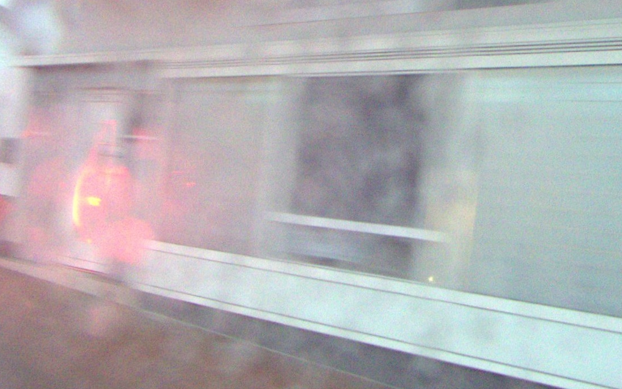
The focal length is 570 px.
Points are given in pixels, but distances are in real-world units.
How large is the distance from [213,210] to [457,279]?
8.40ft

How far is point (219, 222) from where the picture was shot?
5.61 m

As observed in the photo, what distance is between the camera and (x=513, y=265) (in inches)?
155

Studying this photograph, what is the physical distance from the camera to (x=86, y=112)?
7.27 meters

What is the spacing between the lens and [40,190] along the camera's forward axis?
24.6ft

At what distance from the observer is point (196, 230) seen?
5769 millimetres

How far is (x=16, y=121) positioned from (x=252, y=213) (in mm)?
4121

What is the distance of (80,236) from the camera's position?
7.14m

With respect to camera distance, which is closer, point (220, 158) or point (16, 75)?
point (220, 158)

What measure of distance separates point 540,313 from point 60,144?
598 centimetres

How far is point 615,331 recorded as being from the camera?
350cm

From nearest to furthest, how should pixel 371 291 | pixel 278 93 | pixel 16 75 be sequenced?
pixel 371 291 → pixel 278 93 → pixel 16 75

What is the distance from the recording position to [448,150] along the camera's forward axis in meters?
4.31

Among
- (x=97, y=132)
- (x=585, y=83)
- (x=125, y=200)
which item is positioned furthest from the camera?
(x=97, y=132)

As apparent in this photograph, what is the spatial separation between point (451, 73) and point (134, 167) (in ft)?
12.5

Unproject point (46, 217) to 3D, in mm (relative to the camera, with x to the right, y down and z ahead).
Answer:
(-3216, 289, 7388)

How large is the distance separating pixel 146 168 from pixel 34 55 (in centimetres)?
275

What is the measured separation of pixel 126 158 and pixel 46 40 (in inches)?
93.8

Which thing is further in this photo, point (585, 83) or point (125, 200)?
point (125, 200)

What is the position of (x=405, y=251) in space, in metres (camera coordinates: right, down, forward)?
(0.77, 0.45, 4.52)

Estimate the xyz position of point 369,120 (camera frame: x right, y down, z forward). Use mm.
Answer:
(501, -598, 4759)

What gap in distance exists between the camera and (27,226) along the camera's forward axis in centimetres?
760

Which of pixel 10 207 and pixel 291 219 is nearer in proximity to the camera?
pixel 291 219
